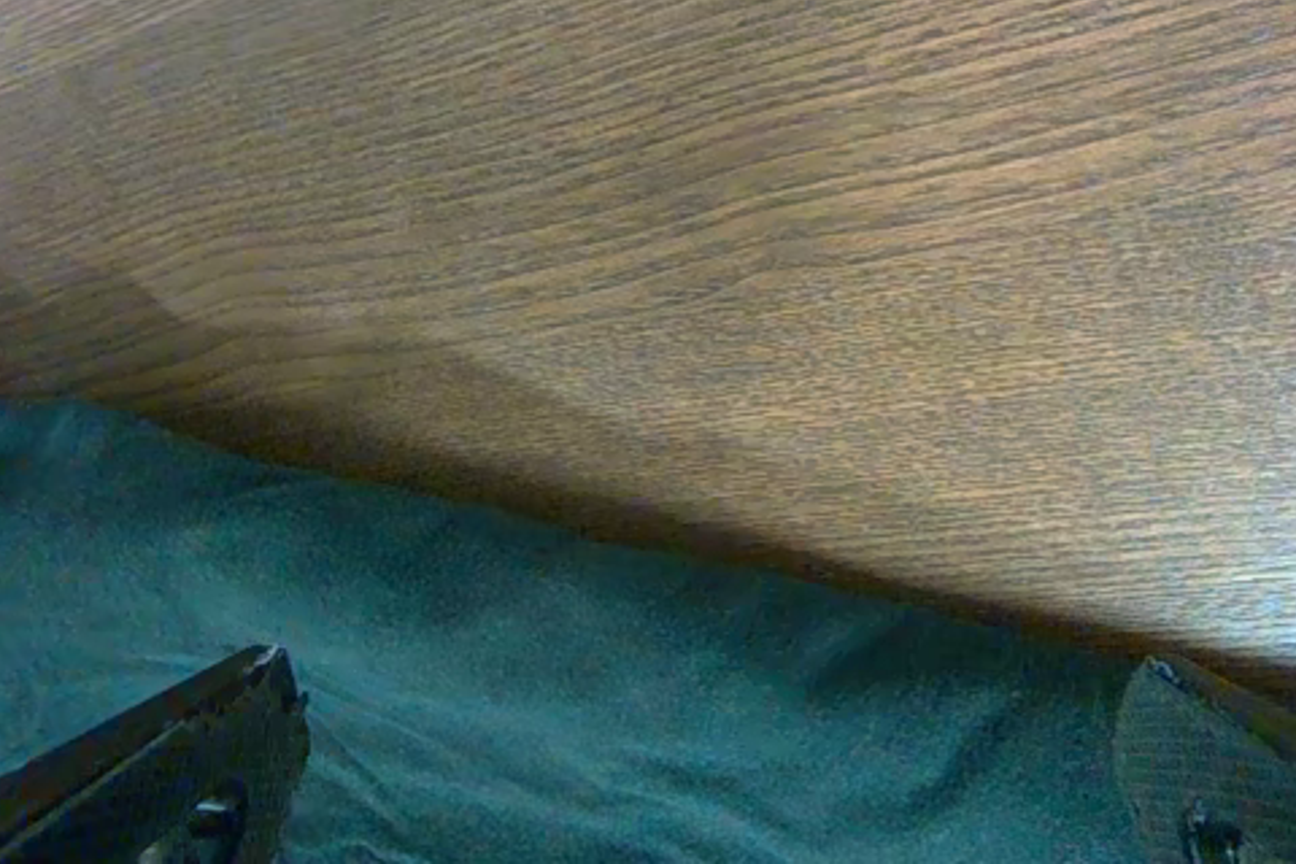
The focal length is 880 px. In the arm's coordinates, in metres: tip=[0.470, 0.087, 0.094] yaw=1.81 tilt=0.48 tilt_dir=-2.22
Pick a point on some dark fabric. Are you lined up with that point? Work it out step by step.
Dark fabric: at (595, 703)
Going straight down, the gripper lands at: (861, 507)
Gap right in the image ≈ -0.058 m
Gap up in the image ≈ -0.047 m
Image right, in the arm's axes = (cos(yaw), sin(yaw)) = (cos(1.81), sin(1.81)) = (-0.237, 0.972)
Image up, in the arm's axes = (-sin(yaw), cos(yaw)) = (-0.972, -0.237)
Move = gap right * image right + gap up * image up = -0.058 * (-0.237, 0.972) + (-0.047) * (-0.972, -0.237) = (0.059, -0.045) m
Goal = tip + move = (0.470, 0.087) + (0.059, -0.045) = (0.529, 0.042) m
Distance to move = sqrt(0.059^2 + (-0.045)^2) = 0.074 m
Lined up (within 0.02 m)? 0.074 >= 0.02, so no
